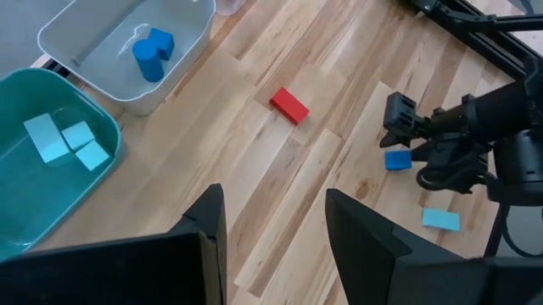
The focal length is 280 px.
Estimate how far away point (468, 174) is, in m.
0.352
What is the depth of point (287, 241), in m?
0.406
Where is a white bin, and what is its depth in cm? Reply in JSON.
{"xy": [87, 38], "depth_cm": 38.0}
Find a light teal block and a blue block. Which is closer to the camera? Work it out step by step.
Light teal block: pixel (438, 219), depth ≈ 45.9 cm
Blue block: pixel (144, 49), depth ≈ 35.7 cm
Depths: 35.7 < 45.9
Closer to the camera: blue block
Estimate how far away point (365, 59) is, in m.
0.504
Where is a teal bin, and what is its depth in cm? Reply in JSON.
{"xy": [44, 189], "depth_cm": 35.2}
